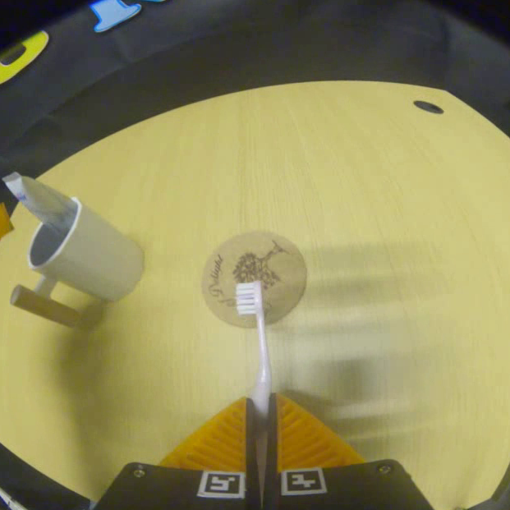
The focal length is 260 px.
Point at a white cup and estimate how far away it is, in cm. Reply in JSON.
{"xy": [89, 259], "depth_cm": 20.2}
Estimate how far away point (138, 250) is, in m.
0.273
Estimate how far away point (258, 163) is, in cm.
29.4
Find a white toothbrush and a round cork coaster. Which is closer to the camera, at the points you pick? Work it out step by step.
White toothbrush: pixel (249, 290), depth ≈ 17.1 cm
Round cork coaster: pixel (256, 257), depth ≈ 24.6 cm
Depths: 17.1 < 24.6
Closer to the camera: white toothbrush
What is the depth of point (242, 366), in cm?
21.7
